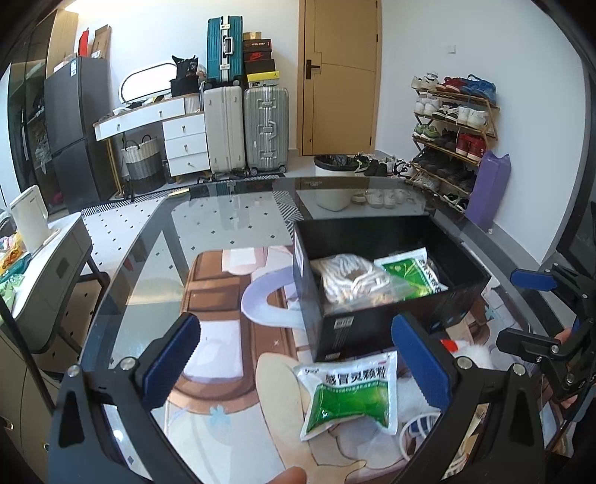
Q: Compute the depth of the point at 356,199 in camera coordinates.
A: Approximately 47.7 cm.
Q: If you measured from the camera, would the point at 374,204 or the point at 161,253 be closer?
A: The point at 161,253.
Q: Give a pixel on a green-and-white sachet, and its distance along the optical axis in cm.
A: 350,395, 13.9 cm
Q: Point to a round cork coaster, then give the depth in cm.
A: No round cork coaster visible.
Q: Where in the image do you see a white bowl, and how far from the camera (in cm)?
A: Not found.
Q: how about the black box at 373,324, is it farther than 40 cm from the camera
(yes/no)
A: No.
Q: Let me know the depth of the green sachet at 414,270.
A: Approximately 22.7 cm.
